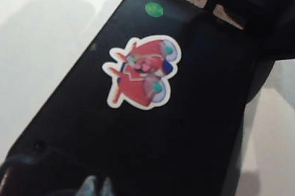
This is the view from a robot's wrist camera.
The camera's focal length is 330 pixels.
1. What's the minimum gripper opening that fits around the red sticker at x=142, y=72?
My estimate is 3.5 centimetres.
